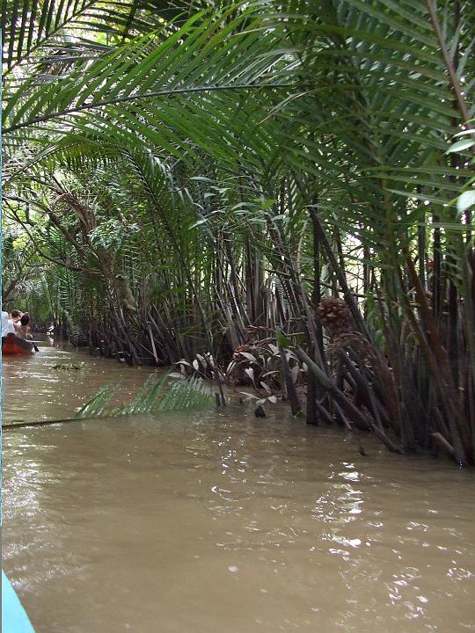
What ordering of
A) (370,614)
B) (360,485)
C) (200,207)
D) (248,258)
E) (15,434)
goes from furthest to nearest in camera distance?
1. (248,258)
2. (200,207)
3. (15,434)
4. (360,485)
5. (370,614)

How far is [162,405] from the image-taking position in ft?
12.8

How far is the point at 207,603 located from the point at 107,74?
4.86 feet

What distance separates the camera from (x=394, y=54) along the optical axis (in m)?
1.73

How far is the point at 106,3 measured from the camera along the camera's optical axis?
7.65ft

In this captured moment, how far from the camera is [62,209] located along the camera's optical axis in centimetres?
955

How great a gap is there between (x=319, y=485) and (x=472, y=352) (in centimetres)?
76

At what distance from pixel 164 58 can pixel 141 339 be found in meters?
6.99

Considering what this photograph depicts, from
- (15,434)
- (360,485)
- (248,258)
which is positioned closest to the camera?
(360,485)

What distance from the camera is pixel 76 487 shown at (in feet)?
7.29

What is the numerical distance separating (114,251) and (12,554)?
5.94 metres

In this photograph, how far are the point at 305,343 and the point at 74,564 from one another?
2564 millimetres

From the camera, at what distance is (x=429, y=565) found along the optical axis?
5.16 ft

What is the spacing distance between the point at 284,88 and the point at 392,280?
778 mm

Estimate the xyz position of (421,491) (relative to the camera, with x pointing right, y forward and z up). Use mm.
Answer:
(684, 2240, -648)

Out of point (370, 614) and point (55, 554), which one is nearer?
point (370, 614)

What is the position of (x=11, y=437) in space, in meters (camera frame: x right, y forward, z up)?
(-1.17, 3.13, -0.63)

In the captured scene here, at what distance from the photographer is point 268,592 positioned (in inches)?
55.3

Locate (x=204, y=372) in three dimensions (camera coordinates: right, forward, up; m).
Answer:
(-0.31, 5.71, -0.53)

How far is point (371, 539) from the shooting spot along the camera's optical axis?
1.76 metres

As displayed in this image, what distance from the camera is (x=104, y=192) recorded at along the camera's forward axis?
703cm

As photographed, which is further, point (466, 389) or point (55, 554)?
point (466, 389)

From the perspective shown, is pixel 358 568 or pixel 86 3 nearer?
pixel 358 568
